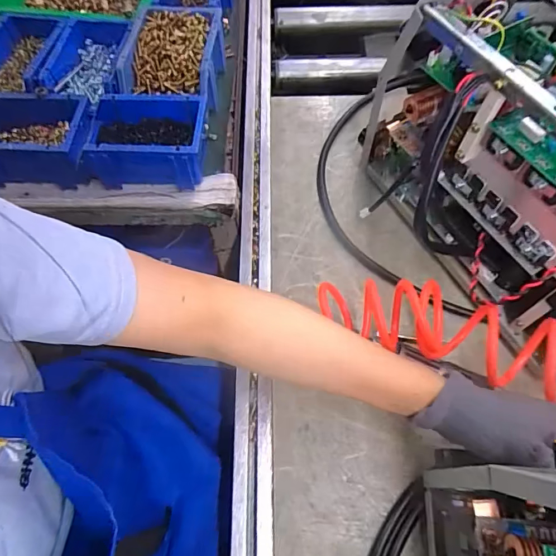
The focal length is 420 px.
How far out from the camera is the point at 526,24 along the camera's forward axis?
391mm

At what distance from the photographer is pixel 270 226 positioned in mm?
558

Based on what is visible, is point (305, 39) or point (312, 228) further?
point (305, 39)

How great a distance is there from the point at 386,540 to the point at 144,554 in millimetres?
235

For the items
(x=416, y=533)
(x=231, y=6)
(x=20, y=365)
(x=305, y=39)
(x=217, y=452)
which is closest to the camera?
(x=20, y=365)

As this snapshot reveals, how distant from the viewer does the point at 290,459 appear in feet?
1.398

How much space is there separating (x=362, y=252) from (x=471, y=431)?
0.879 ft

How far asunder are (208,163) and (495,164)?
1.152 feet

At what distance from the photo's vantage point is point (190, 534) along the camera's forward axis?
466 millimetres

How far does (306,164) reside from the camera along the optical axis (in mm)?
603

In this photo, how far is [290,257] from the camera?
0.534 m

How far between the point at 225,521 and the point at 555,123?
0.504m

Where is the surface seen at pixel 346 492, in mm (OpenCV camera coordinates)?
(67, 211, 411)

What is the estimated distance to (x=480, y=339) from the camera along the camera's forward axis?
0.478 m

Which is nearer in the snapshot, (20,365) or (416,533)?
(20,365)

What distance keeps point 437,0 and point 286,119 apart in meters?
0.291

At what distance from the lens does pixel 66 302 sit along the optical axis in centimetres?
25.0

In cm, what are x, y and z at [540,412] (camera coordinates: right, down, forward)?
(19.8, 10.2, 31.6)

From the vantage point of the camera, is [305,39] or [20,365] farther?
[305,39]

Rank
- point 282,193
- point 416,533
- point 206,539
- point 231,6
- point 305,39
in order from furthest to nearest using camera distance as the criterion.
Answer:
point 305,39 → point 231,6 → point 282,193 → point 206,539 → point 416,533

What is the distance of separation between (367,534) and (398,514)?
0.035m

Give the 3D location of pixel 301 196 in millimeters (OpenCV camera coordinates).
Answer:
(32, -113, 577)

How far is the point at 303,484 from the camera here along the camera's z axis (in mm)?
415
